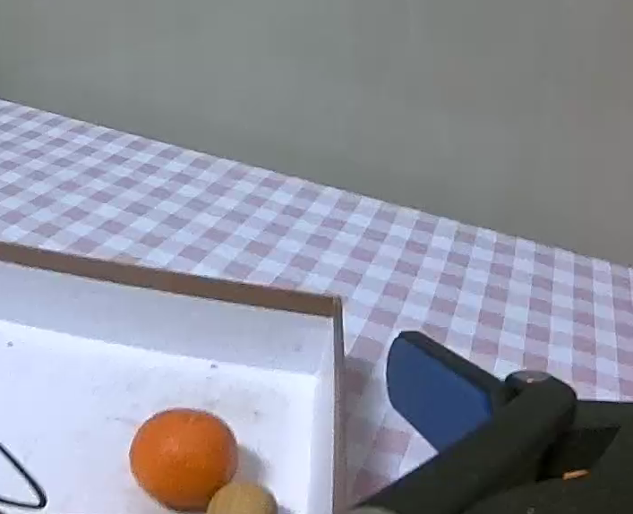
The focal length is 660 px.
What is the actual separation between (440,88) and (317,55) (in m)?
0.103

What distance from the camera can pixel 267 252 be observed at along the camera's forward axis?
0.417m

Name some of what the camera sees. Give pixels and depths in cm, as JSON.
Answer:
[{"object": "orange tangerine", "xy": [183, 456], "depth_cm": 22.7}, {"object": "small yellowish fruit", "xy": [243, 502], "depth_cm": 22.1}, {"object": "white shallow box", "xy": [47, 257], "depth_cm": 29.4}]

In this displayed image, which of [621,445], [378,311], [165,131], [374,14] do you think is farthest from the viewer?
[165,131]

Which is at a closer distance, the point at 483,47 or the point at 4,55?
the point at 483,47

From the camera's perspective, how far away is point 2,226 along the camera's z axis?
0.391 m

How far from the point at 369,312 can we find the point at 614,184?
0.788 feet

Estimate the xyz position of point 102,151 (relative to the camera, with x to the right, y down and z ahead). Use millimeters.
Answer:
(-171, -84, 512)

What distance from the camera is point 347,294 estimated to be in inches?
15.32

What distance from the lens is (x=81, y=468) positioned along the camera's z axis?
24.4 cm

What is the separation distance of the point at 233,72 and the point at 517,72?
238 millimetres

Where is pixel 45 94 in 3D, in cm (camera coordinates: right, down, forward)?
(-27.5, -16.5, 62.8)

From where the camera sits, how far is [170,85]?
0.573m

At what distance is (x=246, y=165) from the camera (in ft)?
1.721

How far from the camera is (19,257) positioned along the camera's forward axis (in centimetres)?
29.4

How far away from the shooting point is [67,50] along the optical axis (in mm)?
596

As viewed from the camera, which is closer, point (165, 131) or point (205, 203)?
point (205, 203)

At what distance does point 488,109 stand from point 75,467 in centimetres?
38.5
